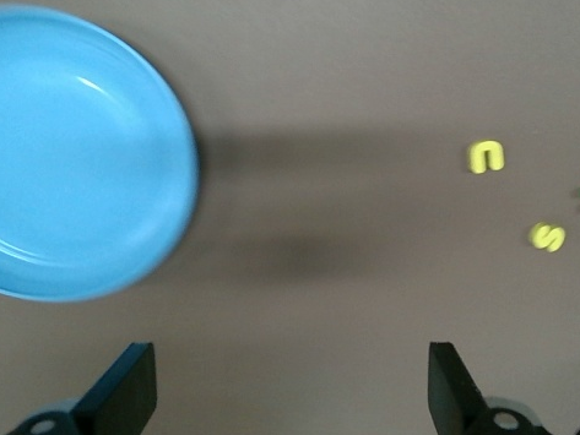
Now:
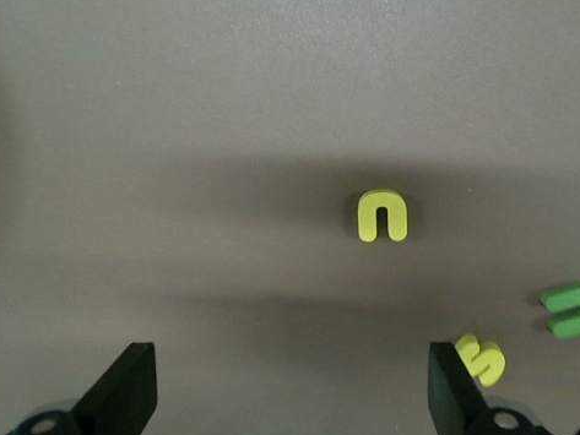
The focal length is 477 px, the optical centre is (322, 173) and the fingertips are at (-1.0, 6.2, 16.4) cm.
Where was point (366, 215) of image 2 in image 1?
[476, 157]
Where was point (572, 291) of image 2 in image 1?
out of view
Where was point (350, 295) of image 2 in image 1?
[469, 210]
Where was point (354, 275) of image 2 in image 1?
[471, 196]
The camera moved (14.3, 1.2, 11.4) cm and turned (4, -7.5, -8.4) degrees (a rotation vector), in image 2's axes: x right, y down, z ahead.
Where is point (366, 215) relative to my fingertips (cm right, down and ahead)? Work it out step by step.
In image 1: (476, 157)
Lens distortion: small
Without the rotation = (476, 157) rotated by (-4, 7.5, 8.4) degrees = (547, 219)
Shift in x = 547 − 366 = 181 px
Pixels from centre = 547 − 322 = 225 px
Depth = (focal length × move right − pixels from centre × move ahead) / shift = (477 × 14.3 − 225 × 11.4) / 181 = (6821.1 − 2565) / 181 = 4256.1 / 181 = 23.5 cm
Right of the camera = (x − centre x) × depth / focal length = (366 − 322) × 23.5 / 477 = 2.2 cm
Down from the camera = (y − centre y) × depth / focal length = (215 − 173) × 23.5 / 477 = 2.1 cm
From the fingertips = (right, down, depth) − fingertips = (2.2, 2.1, 23.5) − (-1.0, 6.2, 16.4) = (3.2, -4.1, 7.1) cm
Is that point where the fingertips would close? no
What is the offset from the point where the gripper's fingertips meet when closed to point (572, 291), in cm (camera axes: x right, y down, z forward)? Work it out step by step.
In image 1: out of view, so can't triangulate
Estimated depth ≈ 23.0 cm
Right of the camera = (x − centre x) × depth / focal length = (572 − 322) × 23.0 / 477 = 12.1 cm
Down from the camera = (y − centre y) × depth / focal length = (291 − 173) × 23.0 / 477 = 5.7 cm
From the fingertips = (right, down, depth) − fingertips = (12.1, 5.7, 23.0) − (-1.0, 6.2, 16.4) = (13.1, -0.5, 6.6) cm
Is that point where the fingertips would close? no
